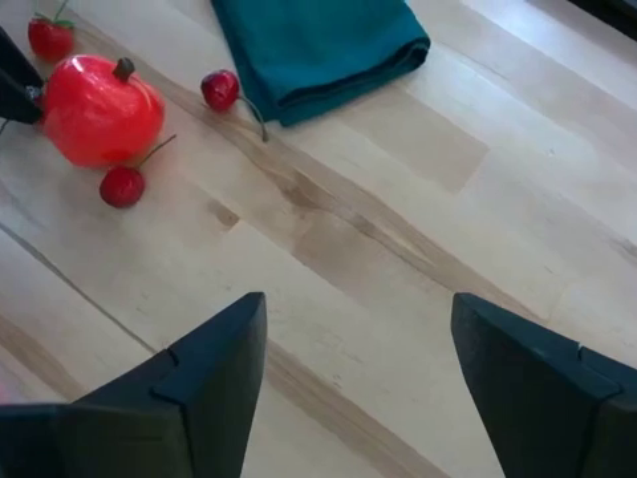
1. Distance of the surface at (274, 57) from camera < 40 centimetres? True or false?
True
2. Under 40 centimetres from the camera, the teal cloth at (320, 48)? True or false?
True
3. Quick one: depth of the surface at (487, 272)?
About 25 centimetres from the camera.
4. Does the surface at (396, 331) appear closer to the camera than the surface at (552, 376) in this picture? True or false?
False
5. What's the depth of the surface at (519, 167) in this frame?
It's 27 centimetres away.
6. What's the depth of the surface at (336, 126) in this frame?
The depth is 27 centimetres.
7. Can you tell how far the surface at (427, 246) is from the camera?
25 centimetres from the camera.
